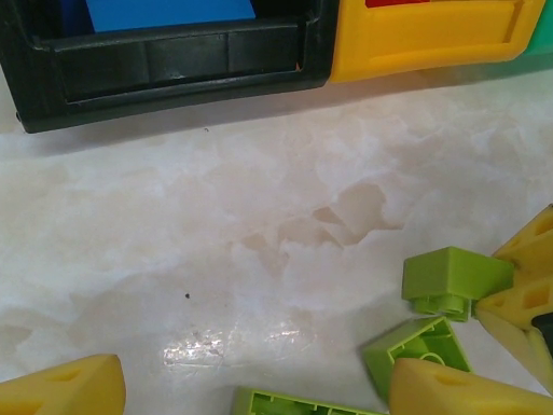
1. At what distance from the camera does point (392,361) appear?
0.158 meters
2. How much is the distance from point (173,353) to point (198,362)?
0.011 meters
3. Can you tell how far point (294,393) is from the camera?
0.165 meters
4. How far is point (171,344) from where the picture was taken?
0.156 meters
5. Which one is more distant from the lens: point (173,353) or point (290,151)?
point (290,151)
